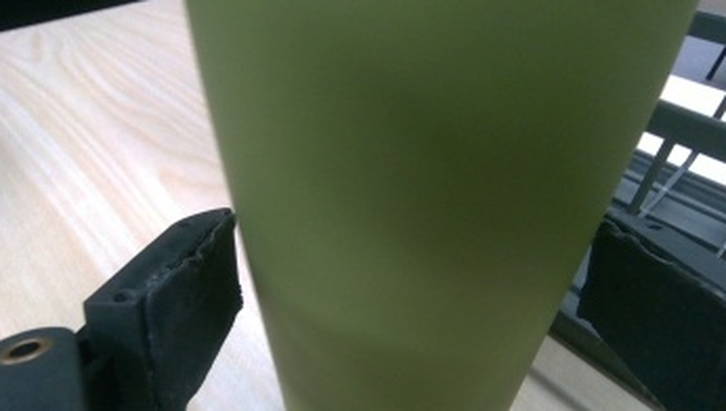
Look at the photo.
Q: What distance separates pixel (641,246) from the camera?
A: 7.8 centimetres
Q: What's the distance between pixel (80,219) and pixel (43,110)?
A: 12.7 centimetres
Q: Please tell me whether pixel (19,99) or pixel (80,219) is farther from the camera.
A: pixel (19,99)
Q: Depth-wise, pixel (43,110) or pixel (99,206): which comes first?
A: pixel (99,206)
